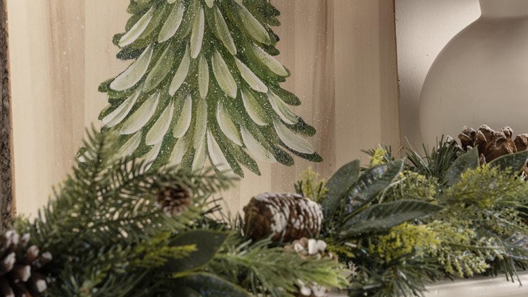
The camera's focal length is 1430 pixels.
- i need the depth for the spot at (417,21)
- 51.9 inches
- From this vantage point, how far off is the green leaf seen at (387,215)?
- 37.4 inches
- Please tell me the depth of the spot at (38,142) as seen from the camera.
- 44.5 inches
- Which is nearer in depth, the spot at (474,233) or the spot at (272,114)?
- the spot at (474,233)
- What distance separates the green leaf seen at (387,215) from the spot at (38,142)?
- 12.3 inches
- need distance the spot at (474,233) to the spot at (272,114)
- 11.0 inches
